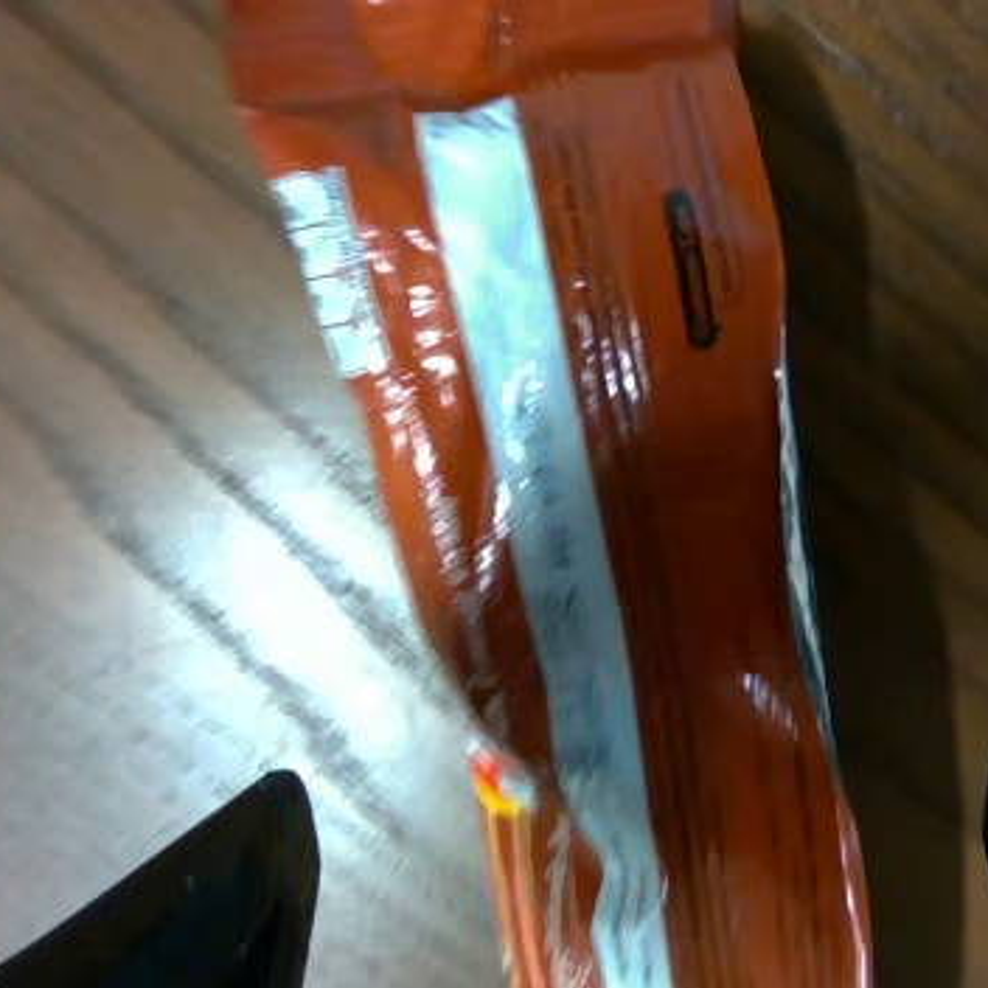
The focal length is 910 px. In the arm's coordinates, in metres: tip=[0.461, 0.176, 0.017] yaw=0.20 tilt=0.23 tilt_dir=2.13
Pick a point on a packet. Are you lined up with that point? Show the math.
Packet: pixel (509, 152)
Spot straight below the gripper: (627, 835)
Error right in the picture: about -0.012 m
Error up in the picture: about 0.068 m
Picture right, in the arm's axes = (cos(yaw), sin(yaw)) = (cos(0.20), sin(0.20)) = (0.980, 0.199)
Picture up, in the arm's axes = (-sin(yaw), cos(yaw)) = (-0.199, 0.980)
Move = error right * picture right + error up * picture up = -0.012 * (0.980, 0.199) + 0.068 * (-0.199, 0.980) = (-0.025, 0.064) m
Target = tip + move = (0.461, 0.176) + (-0.025, 0.064) = (0.436, 0.240) m
Distance to move = sqrt((-0.025)^2 + 0.064^2) = 0.069 m
Lined up (within 0.02 m)? 0.069 >= 0.02, so no
